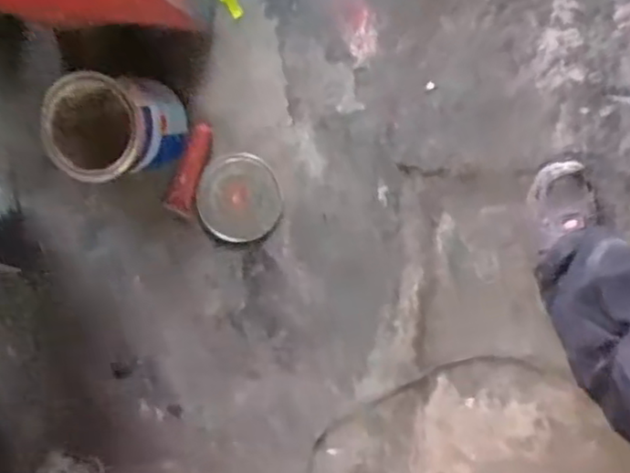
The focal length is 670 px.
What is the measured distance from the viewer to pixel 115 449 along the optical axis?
1.31 m

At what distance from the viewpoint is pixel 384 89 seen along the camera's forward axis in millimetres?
1135

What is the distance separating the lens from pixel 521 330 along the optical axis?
1.18 metres

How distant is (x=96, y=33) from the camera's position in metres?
1.12

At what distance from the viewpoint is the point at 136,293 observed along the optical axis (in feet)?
4.01

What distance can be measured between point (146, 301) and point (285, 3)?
0.58 metres

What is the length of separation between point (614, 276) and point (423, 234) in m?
0.45

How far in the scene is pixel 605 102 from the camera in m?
1.09

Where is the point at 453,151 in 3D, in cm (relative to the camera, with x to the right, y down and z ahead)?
(23.4, -14.4, 113.0)

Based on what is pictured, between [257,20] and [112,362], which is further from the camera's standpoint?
[112,362]

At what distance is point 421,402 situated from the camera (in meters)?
1.20

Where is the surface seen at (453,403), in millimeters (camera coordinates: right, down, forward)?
(248, 298, 1198)

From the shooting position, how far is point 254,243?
1.19 metres

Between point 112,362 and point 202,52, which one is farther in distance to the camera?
point 112,362

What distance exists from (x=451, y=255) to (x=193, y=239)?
18.03 inches

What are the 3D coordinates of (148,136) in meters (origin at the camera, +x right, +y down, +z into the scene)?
(-0.257, -0.154, 1.034)

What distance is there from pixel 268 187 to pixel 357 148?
0.17 metres

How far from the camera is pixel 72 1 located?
43.15 inches

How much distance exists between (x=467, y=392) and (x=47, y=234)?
2.637ft

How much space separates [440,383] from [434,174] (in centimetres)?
37.2
